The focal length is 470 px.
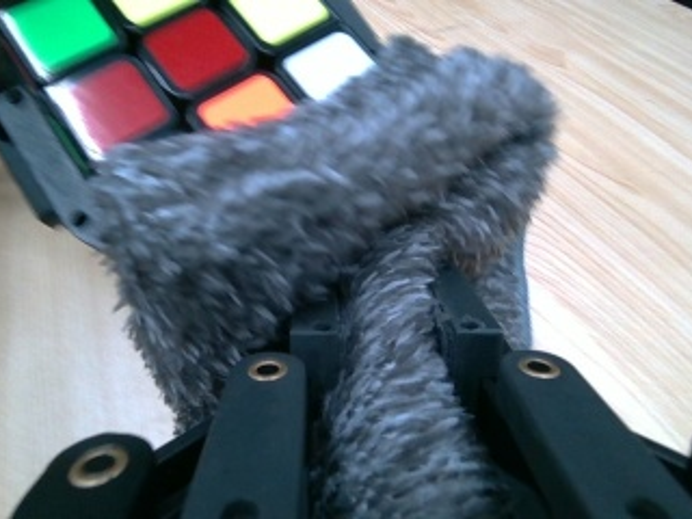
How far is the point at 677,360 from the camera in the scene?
206 mm

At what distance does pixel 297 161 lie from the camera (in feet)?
0.277

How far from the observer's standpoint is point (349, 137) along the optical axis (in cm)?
8.7

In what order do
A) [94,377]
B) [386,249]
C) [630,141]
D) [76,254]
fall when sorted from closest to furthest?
[386,249]
[94,377]
[76,254]
[630,141]

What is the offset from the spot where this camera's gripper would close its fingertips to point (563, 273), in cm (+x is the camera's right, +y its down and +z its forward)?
(10.2, 0.1, 12.3)

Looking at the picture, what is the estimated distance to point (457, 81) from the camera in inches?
3.92

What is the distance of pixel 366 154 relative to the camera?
86 millimetres

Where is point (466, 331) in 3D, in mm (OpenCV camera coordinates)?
(19, 12, 76)

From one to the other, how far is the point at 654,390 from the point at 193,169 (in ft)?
0.673

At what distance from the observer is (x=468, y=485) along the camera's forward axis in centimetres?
6.6

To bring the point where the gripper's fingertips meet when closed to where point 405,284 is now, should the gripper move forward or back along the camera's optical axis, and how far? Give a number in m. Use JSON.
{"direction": "back", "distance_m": 0.025}

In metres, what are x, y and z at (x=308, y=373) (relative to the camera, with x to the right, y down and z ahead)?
(-0.006, 0.019, 0.079)

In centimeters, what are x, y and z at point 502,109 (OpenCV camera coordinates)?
(3.3, -3.1, 9.9)

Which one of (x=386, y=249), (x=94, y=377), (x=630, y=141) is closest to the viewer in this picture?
(x=386, y=249)

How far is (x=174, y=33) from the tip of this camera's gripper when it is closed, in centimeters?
8.4

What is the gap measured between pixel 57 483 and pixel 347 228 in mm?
57

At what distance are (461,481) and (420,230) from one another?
4.6 centimetres

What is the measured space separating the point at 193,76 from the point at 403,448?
0.101 meters

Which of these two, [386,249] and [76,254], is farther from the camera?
[76,254]

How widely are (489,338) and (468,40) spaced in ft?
1.249

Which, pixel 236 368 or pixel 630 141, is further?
pixel 630 141

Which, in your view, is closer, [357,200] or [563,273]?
[357,200]

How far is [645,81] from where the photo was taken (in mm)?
357

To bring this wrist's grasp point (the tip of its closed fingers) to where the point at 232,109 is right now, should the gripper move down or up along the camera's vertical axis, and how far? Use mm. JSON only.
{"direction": "up", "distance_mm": 44}

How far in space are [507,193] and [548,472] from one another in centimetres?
6.5

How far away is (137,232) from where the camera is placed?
0.076 m

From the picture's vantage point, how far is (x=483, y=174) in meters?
0.102
